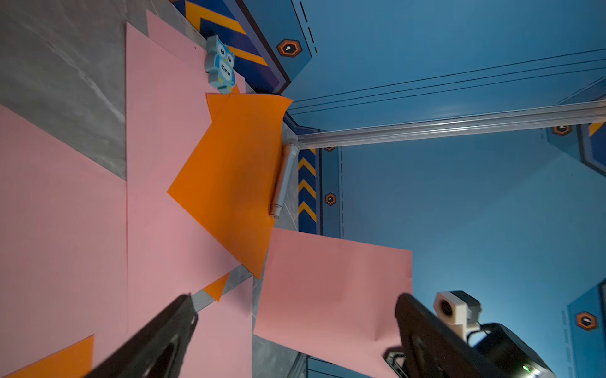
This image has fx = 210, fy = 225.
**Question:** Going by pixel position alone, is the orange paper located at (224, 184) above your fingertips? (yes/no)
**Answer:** Yes.

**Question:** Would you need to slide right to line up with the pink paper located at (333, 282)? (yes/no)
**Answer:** Yes.

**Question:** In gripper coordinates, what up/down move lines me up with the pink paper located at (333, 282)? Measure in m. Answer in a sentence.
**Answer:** The gripper's vertical error to the pink paper located at (333, 282), expressed in its own frame, is 0.164 m down.

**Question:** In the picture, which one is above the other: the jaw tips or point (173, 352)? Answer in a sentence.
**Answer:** In the picture, the jaw tips are above point (173, 352).

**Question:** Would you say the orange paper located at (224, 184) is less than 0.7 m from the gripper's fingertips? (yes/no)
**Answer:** Yes.

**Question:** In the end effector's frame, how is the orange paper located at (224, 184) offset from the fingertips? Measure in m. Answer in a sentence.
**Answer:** Move the gripper 0.123 m left, 0.074 m down and 0.263 m forward.

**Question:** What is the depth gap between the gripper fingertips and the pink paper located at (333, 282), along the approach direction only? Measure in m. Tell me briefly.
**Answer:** The pink paper located at (333, 282): 0.149 m.

